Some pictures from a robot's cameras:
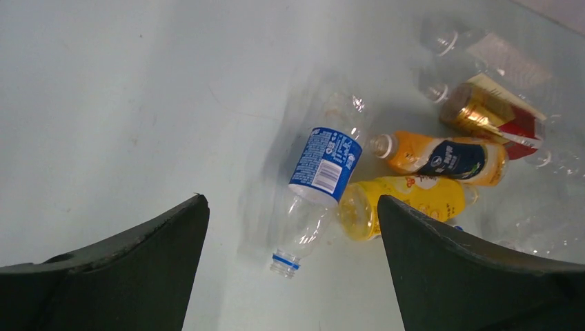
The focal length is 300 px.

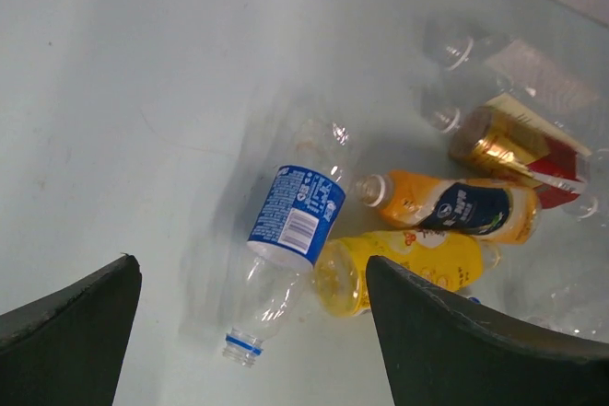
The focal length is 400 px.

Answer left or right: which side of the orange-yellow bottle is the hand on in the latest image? Left
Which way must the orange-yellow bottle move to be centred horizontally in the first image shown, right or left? Left
